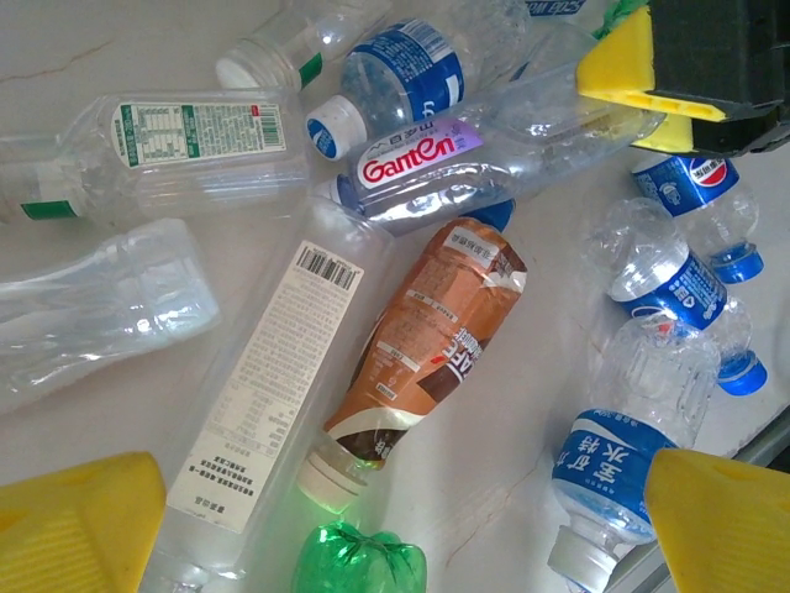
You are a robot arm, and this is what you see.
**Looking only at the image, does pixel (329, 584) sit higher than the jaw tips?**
no

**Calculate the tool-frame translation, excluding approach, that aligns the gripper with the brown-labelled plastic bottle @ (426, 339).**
0.013 metres right, 0.051 metres down

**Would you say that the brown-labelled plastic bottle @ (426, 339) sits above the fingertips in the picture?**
yes

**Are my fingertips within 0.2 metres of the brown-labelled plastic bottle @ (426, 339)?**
yes

